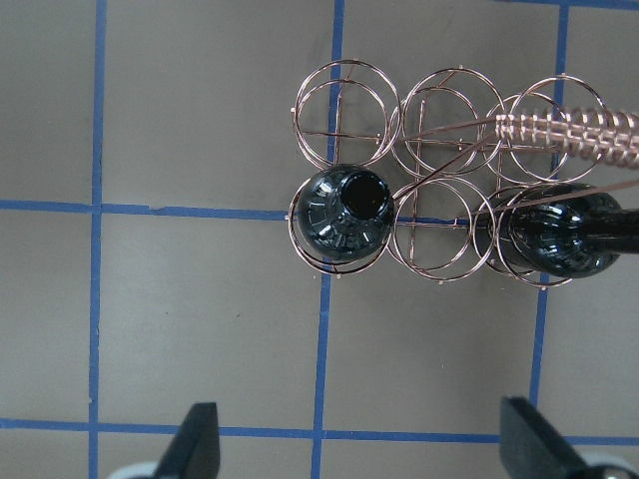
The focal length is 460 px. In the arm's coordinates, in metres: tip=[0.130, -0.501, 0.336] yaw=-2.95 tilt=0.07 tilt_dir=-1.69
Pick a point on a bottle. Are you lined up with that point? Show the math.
Bottle: pixel (344, 204)
Spot straight below the gripper: (327, 286)
Error right in the image: about 0.002 m
Error up in the image: about 0.075 m
Image right, in the arm's axes = (cos(yaw), sin(yaw)) = (cos(-2.95), sin(-2.95)) = (-0.982, -0.190)
Image up, in the arm's axes = (-sin(yaw), cos(yaw)) = (0.190, -0.982)
Move = error right * image right + error up * image up = 0.002 * (-0.982, -0.190) + 0.075 * (0.190, -0.982) = (0.012, -0.074) m
Goal = tip + move = (0.130, -0.501) + (0.012, -0.074) = (0.142, -0.575) m
Length of the move = sqrt(0.012^2 + (-0.074)^2) = 0.075 m
Lined up (within 0.02 m)? 0.075 >= 0.02, so no
